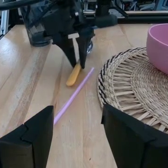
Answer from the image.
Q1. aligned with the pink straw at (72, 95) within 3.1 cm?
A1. No.

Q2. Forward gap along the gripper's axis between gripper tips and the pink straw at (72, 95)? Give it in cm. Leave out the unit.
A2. 16.4

